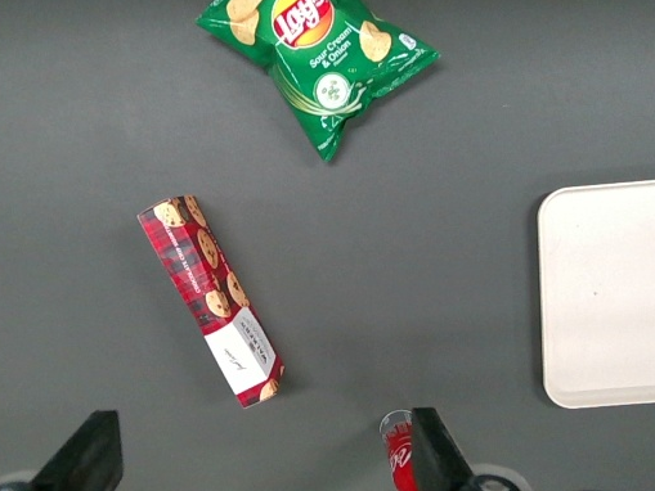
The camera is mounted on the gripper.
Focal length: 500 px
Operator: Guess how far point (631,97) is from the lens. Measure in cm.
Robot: 59.4 centimetres
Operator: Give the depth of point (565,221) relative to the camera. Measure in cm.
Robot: 60.0 centimetres
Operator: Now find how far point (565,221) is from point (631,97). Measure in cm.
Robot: 16.0 centimetres
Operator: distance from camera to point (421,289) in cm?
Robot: 60.7 centimetres
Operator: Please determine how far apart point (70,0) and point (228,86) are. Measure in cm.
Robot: 20.8 centimetres
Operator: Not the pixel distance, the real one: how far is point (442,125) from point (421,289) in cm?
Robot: 19.5 centimetres
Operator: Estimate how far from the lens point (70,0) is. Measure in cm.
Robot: 56.0 centimetres
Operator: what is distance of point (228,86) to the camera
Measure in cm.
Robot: 57.6 centimetres
